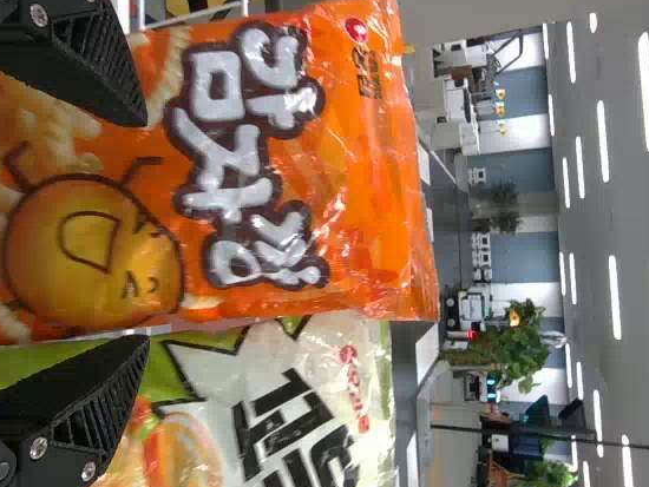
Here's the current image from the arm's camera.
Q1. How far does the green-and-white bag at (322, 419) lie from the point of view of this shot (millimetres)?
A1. 222 mm

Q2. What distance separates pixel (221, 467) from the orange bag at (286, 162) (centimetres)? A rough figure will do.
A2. 13 cm

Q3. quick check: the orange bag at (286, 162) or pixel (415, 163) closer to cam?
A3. The orange bag at (286, 162)

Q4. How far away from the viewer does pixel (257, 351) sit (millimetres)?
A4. 223 mm

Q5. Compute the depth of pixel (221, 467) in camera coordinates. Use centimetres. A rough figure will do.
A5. 20 cm

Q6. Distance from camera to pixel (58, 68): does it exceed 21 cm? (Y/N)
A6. N

